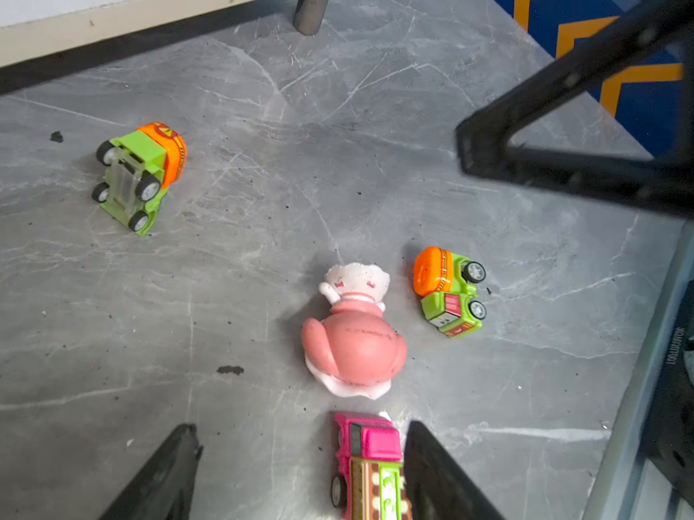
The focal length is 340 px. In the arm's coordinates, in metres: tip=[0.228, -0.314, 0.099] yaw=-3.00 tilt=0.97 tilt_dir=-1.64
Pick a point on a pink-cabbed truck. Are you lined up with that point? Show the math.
Pink-cabbed truck: at (372, 480)
Going straight down, the gripper lands at: (245, 440)
Gap right in the image ≈ 0.050 m
Gap up in the image ≈ -0.014 m
Image right, in the arm's axes = (cos(yaw), sin(yaw)) = (cos(-3.00), sin(-3.00)) = (-0.990, -0.141)
Image up, in the arm's axes = (-sin(yaw), cos(yaw)) = (0.141, -0.990)
Move = gap right × image right + gap up × image up = 0.050 × (-0.990, -0.141) + (-0.014) × (0.141, -0.990) = (-0.051, 0.007) m
New position = tip + move = (0.228, -0.314) + (-0.051, 0.007) = (0.177, -0.307) m
Length of the move = √((-0.051)² + 0.007²) = 0.051 m
Lined up (within 0.02 m)? 0.051 ≥ 0.02, so no
